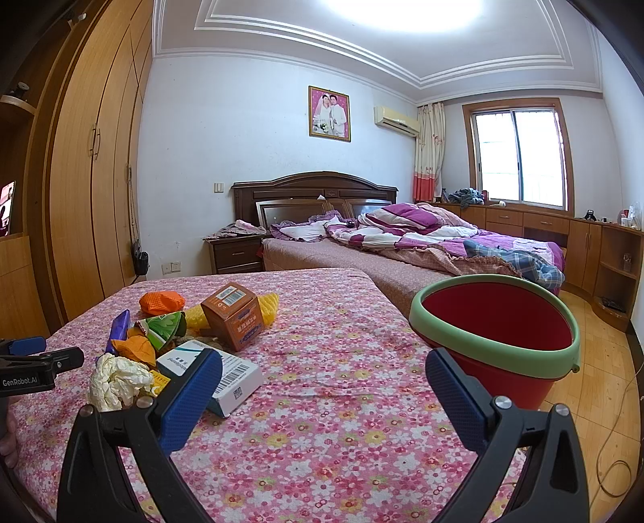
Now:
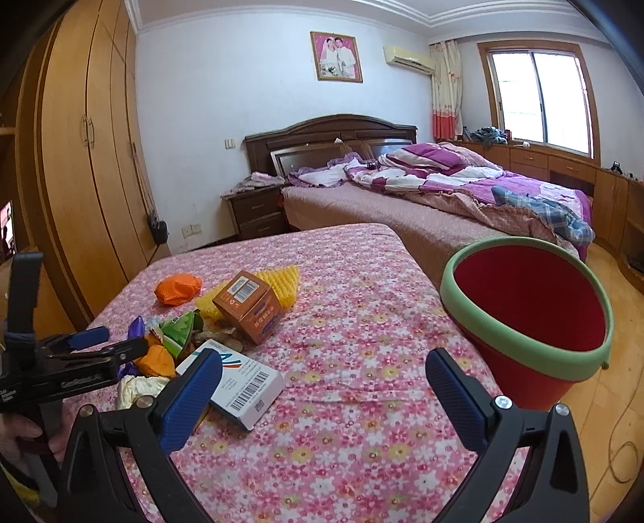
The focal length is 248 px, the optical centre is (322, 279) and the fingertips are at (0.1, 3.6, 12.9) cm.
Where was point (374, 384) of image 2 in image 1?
[347, 383]
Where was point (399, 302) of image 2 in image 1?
[370, 324]
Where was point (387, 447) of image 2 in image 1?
[362, 432]
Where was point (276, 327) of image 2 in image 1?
[255, 339]
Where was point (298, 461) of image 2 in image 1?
[273, 446]
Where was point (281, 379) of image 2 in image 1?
[260, 374]
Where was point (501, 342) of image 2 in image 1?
[468, 347]
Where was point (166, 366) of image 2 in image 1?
[148, 355]
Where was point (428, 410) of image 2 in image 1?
[401, 403]
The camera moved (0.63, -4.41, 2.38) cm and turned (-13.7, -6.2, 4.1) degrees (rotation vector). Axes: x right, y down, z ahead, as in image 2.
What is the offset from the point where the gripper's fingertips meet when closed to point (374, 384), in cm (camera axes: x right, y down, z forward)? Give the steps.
Match in image 1: (347, 383)
Lens distortion: small
Corrected for the turn = (347, 383) rotated by (13.7, 6.2, -4.1) degrees = (377, 317)
Disparity in y = 317 - 384 = -67 px
Pixels from centre = 317 - 279 = 38 px
Depth = (focal length * move down - pixels from centre * move ahead) / disparity = (248 * (-4.41) - 38 * 2.38) / (-67) = (-1093.68 - 90.44) / (-67) = -1184.12 / (-67) = 17.7 cm
Right of the camera: about 4.0 cm
Down from the camera: about 8.1 cm
Offset = (right, down, depth) - fingertips = (4.0, 8.1, 17.7) - (0.1, 3.6, 12.9) = (3.9, 4.5, 4.8) cm
If I closed now, would that point be between the fingertips? no
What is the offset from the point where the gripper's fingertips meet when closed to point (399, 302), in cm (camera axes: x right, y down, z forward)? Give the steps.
Match in image 1: (370, 324)
Lens distortion: small
Corrected for the turn = (370, 324) rotated by (13.7, 6.2, -4.1) degrees = (399, 260)
Disparity in y = 260 - 302 = -42 px
Pixels from centre = 260 - 279 = -19 px
Depth = (focal length * move down - pixels from centre * move ahead) / disparity = (248 * (-4.41) - (-19) * 2.38) / (-42) = (-1093.68 - (-45.22)) / (-42) = -1048.46 / (-42) = 25.0 cm
Right of the camera: about 8.0 cm
Down from the camera: about 2.4 cm
Offset = (right, down, depth) - fingertips = (8.0, 2.4, 25.0) - (0.1, 3.6, 12.9) = (7.9, -1.2, 12.1) cm
If I closed now, would that point be between the fingertips? no
